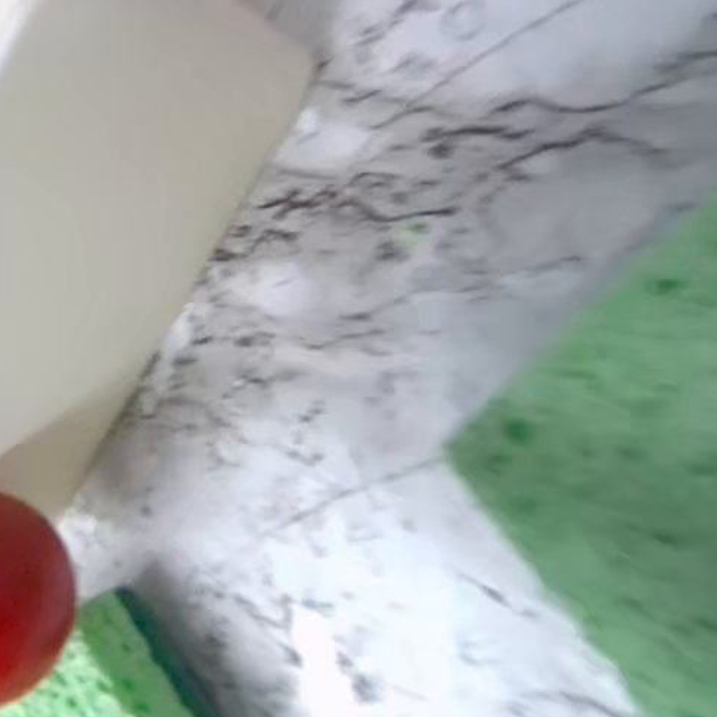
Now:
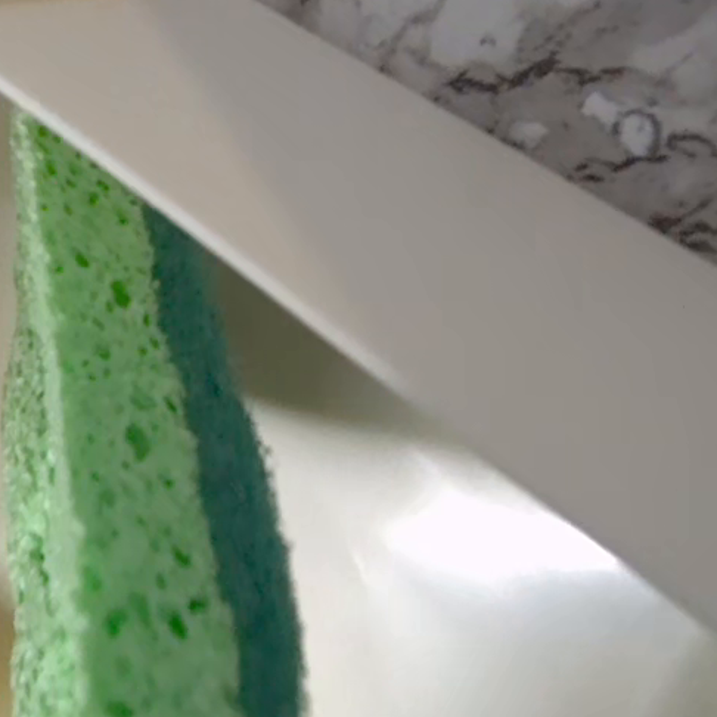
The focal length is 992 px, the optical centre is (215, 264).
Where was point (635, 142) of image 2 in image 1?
out of view
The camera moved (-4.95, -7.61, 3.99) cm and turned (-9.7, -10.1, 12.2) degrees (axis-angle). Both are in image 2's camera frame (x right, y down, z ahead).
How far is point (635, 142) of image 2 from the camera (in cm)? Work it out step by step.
Match in image 1: out of view, so can't triangulate
Depth by eye ≈ 12.3 cm
